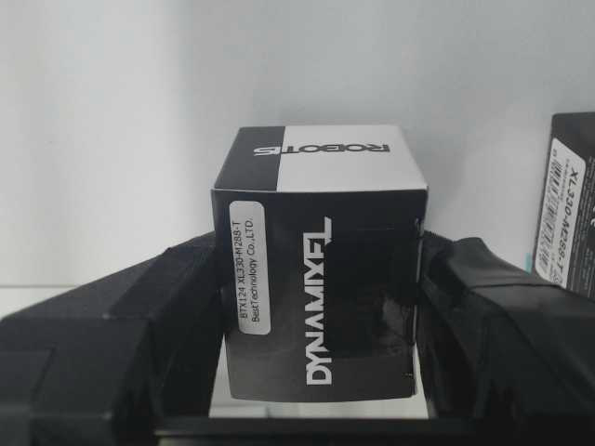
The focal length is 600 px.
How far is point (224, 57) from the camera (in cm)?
18.0
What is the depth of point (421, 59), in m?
0.179
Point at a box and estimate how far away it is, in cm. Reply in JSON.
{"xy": [319, 204], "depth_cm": 12.8}
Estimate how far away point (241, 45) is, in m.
0.178
